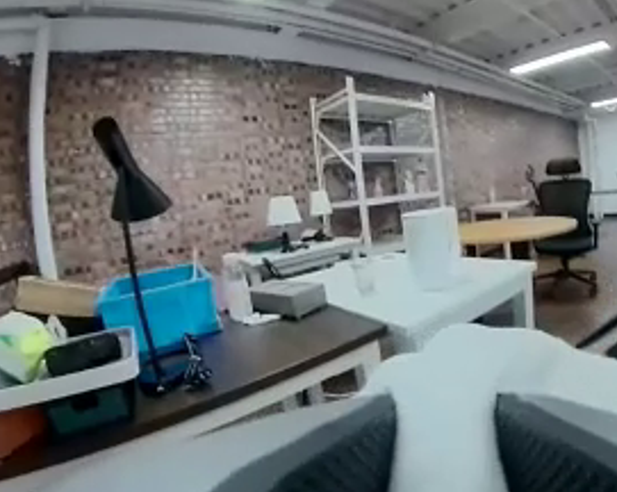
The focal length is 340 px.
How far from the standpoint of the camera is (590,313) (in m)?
1.895

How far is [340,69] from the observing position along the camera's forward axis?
3226 millimetres

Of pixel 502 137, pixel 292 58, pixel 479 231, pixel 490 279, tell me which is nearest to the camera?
pixel 490 279

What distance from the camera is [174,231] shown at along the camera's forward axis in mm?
2710

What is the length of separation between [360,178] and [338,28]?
1.405m

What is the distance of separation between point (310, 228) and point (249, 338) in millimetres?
2298

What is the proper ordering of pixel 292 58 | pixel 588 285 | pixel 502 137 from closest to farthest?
pixel 588 285, pixel 292 58, pixel 502 137

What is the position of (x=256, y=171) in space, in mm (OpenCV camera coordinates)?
(-446, -605, 2954)

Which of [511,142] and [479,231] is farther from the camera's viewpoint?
[511,142]

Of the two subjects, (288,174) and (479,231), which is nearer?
(479,231)

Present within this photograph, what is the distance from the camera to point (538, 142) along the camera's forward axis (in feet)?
15.443

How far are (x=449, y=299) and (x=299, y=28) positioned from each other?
295.8 cm

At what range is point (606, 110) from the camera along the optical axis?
388.8 centimetres

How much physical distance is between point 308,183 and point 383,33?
1.541 metres

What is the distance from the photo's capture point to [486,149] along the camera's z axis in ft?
13.634

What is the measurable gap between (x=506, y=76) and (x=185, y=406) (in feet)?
15.454

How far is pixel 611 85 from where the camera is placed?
367.9 centimetres

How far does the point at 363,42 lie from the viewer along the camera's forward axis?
3.092 m

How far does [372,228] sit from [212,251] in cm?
149.8

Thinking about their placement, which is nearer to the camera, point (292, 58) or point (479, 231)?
point (479, 231)

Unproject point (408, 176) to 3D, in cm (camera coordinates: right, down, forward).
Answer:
(86.2, -62.4, 293.8)

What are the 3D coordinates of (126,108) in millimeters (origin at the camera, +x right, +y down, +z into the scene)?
(-1392, -969, 2523)

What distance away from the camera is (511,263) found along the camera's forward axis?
1.038 meters
